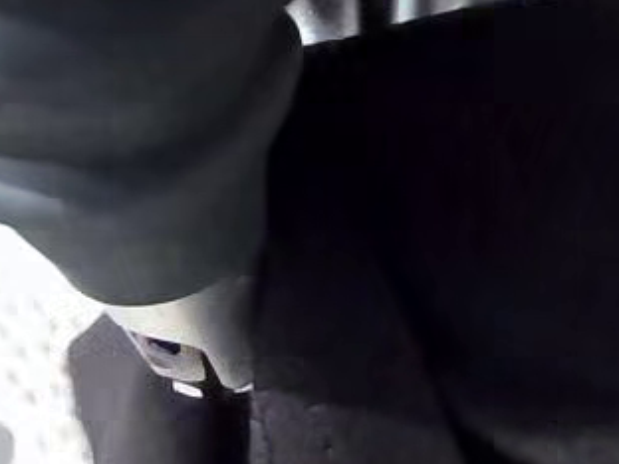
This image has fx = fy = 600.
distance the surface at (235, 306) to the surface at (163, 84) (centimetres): 3.2
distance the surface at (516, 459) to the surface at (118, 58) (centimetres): 7.3
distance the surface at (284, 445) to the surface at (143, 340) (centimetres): 2.1
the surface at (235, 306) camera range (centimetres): 7.5
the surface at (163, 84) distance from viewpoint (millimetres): 52
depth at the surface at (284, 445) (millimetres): 71
